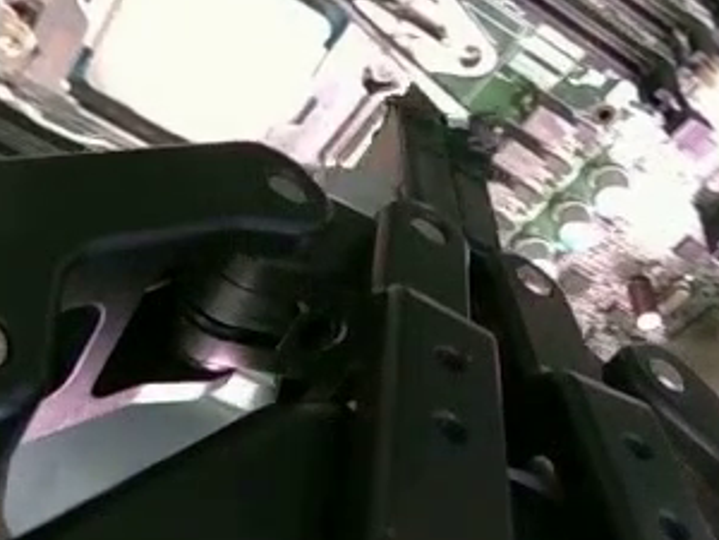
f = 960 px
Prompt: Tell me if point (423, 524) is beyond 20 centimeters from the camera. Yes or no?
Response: no

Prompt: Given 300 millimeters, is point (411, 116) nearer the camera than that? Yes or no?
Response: yes

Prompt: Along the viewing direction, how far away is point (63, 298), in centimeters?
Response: 8.7 centimeters

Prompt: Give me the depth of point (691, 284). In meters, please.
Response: 0.232 meters

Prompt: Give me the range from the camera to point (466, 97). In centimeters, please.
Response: 20.3 centimeters

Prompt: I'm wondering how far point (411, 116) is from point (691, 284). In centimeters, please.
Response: 11.0 centimeters

